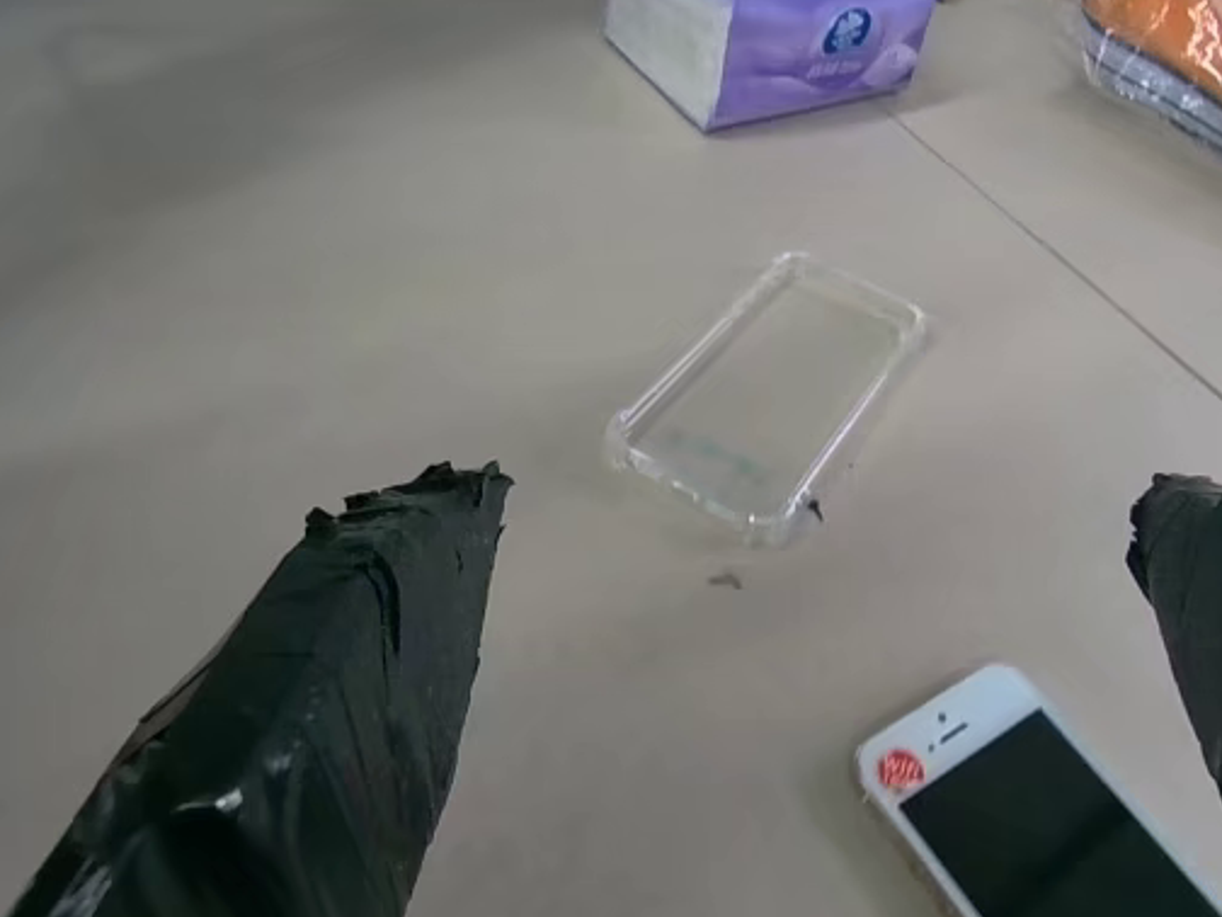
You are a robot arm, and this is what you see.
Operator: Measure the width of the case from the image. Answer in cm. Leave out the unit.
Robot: 6.4
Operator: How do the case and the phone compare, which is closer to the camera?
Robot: phone
